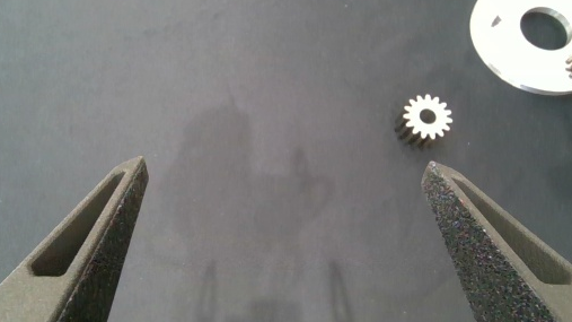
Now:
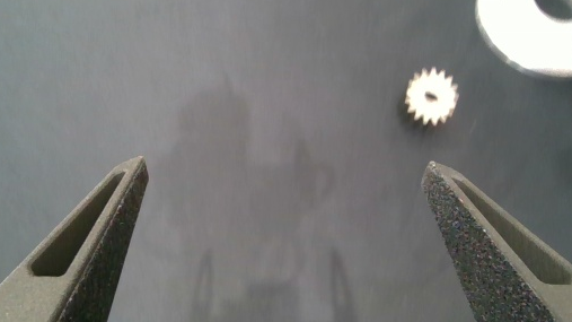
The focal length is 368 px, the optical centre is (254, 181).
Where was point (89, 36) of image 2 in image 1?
[101, 57]
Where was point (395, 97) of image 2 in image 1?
[393, 114]
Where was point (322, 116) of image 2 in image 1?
[322, 133]
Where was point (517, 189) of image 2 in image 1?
[513, 203]
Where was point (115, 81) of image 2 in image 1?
[125, 100]
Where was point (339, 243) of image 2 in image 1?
[339, 255]
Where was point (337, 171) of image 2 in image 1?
[338, 185]
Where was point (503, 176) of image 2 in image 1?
[500, 191]
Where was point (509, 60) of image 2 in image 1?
[502, 78]
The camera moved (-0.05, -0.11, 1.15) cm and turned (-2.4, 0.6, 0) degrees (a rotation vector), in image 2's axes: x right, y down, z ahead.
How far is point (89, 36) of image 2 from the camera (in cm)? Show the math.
In image 1: (101, 57)
Lens distortion: small
Corrected for the turn = (101, 57) rotated by (2.4, -0.6, 0) degrees = (94, 39)
Parallax in x = 94 - 89 = 5 px, too small to triangulate
Depth by eye: about 34.9 cm
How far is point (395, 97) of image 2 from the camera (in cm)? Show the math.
In image 1: (393, 114)
Lens distortion: small
Corrected for the turn = (393, 114) rotated by (2.4, -0.6, 0) degrees = (390, 98)
Parallax in x = 390 - 395 = -5 px, too small to triangulate
Depth by eye: about 33.3 cm
